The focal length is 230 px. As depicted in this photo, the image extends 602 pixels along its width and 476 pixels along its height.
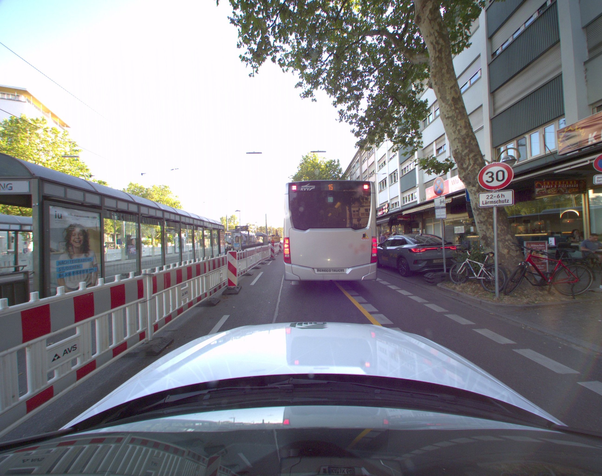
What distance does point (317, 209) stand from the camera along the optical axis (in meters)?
5.98

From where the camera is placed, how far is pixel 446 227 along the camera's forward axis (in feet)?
53.1

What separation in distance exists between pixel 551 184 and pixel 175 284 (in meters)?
12.1

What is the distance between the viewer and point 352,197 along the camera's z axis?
5.99 metres

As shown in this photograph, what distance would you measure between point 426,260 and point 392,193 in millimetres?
19016

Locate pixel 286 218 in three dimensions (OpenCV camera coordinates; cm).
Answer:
(-50, -49, 602)

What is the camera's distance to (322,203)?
235 inches

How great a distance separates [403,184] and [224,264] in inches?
789

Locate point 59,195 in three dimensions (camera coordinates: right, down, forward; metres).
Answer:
(-4.89, -0.82, 4.48)

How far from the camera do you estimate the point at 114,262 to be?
8.37 feet

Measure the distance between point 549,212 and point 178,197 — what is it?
249 feet

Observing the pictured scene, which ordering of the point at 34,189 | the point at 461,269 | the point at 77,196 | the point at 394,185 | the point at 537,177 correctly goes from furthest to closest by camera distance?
the point at 394,185
the point at 537,177
the point at 461,269
the point at 77,196
the point at 34,189

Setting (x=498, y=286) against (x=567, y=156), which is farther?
(x=567, y=156)

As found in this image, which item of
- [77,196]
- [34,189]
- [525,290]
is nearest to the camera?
[34,189]

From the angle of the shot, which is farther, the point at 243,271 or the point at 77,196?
the point at 243,271

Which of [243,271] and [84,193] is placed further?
[243,271]

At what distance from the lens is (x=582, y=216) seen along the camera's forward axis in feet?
26.6

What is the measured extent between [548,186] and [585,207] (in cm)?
158

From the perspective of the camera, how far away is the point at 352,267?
5917mm

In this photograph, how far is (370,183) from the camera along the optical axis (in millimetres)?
6009

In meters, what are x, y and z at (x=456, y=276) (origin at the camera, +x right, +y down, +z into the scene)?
(4.44, 1.15, 6.59)

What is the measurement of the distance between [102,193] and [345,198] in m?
6.17

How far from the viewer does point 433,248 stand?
780 centimetres
